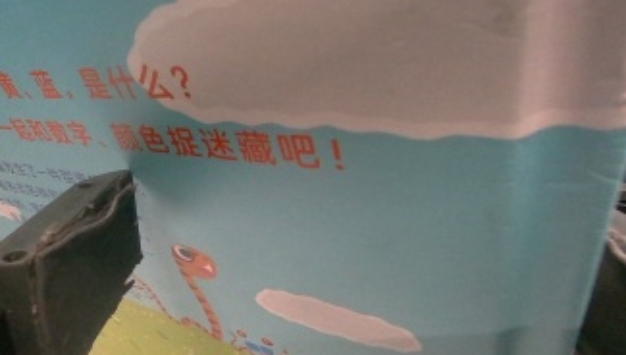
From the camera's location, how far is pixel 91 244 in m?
0.074

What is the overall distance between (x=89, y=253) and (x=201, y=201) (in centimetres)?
2.3

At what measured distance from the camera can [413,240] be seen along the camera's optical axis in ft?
0.236

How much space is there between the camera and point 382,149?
0.063 m

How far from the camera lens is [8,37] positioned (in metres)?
0.079

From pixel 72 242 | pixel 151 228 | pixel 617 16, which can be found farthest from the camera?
pixel 151 228

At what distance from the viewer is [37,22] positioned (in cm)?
7.3

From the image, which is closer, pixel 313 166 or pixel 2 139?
pixel 313 166

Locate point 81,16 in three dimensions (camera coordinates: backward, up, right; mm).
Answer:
(-68, 28, -40)

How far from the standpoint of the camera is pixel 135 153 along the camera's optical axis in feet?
0.280

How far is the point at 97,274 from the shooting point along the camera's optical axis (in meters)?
0.077

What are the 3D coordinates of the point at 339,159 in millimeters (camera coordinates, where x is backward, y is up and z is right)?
(-67, 3, 4)

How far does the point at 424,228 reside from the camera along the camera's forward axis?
69 millimetres

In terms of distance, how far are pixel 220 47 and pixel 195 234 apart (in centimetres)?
4.8

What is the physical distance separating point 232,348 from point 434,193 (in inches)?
4.24

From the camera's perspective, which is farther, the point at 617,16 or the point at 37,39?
the point at 37,39

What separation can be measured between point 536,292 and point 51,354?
3.16 inches

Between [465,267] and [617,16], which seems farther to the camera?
[465,267]

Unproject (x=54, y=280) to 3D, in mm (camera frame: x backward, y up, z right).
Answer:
(-65, -17, -42)

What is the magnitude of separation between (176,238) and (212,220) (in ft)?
0.053

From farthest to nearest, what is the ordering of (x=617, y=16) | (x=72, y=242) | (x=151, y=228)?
(x=151, y=228), (x=72, y=242), (x=617, y=16)

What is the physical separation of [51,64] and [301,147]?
0.055m

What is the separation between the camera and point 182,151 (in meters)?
0.079
